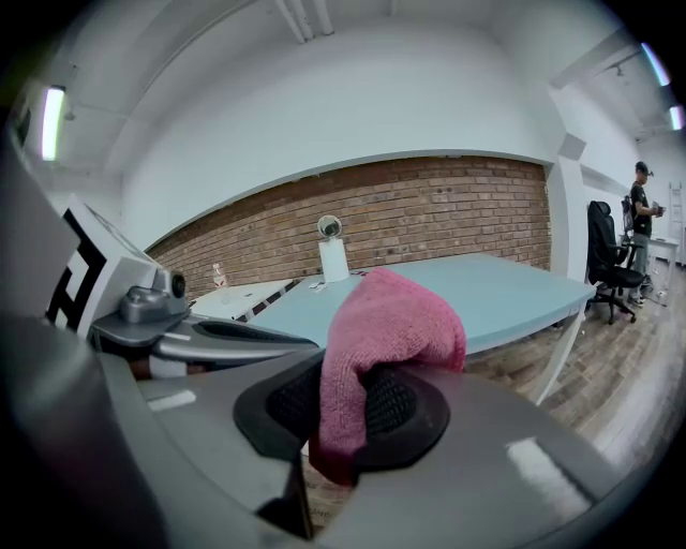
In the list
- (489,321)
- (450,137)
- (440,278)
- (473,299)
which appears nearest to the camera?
(489,321)

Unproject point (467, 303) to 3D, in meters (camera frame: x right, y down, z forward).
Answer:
(0.337, 0.094, 0.383)

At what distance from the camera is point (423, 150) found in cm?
76.5

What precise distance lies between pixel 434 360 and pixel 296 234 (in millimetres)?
1134

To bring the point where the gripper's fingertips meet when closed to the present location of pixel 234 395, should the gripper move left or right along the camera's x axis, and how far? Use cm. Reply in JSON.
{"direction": "left", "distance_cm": 3.3}

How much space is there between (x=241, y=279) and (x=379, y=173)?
1.34 metres

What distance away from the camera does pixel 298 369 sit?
7.2cm

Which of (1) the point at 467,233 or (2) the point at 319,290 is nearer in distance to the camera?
(2) the point at 319,290

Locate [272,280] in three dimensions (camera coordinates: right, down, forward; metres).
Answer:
(-0.572, 0.080, 1.193)

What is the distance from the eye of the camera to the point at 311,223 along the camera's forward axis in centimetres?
106.5

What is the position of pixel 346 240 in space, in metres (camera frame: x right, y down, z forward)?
(0.003, -0.195, 1.057)

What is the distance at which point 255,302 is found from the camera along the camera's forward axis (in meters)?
0.75

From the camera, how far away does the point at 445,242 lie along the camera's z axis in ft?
3.18

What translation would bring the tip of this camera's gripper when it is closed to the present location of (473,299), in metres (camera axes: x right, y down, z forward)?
(0.377, 0.033, 0.291)

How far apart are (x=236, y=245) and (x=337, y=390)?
4.778 feet

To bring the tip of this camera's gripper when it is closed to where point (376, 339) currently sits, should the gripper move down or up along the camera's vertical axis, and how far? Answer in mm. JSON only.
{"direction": "up", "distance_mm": 18}

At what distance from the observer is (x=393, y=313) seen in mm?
86

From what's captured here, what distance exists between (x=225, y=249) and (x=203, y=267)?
1.342ft

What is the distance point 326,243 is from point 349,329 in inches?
29.89

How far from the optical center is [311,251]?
1.11 metres

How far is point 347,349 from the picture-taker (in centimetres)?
7.7

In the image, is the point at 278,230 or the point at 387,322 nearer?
the point at 387,322

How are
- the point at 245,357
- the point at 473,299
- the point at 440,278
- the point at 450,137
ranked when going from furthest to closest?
the point at 450,137
the point at 440,278
the point at 473,299
the point at 245,357

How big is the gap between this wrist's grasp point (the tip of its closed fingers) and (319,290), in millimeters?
651

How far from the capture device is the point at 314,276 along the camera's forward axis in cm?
107.3

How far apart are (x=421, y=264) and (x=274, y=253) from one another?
1012 mm
